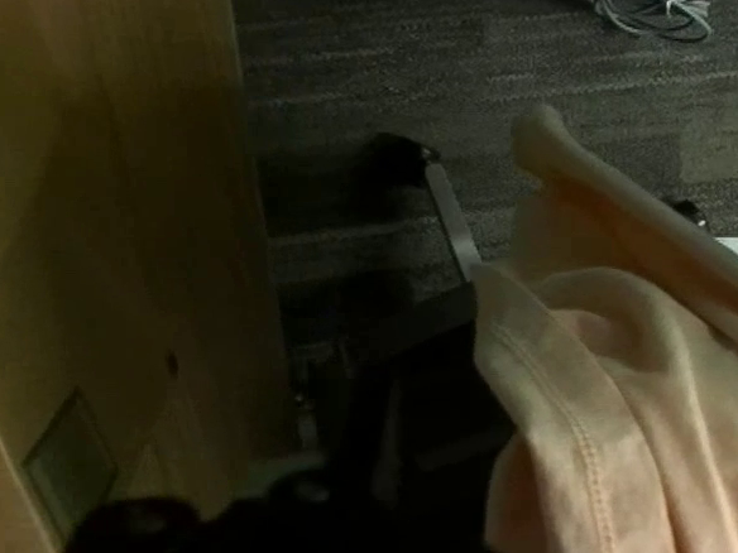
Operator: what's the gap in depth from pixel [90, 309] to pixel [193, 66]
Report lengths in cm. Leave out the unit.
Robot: 10.4
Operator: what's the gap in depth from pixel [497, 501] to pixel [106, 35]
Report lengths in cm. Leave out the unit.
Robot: 29.0
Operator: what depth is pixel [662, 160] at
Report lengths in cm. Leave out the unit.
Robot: 130.8
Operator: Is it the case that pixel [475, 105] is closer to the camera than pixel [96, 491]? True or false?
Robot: false
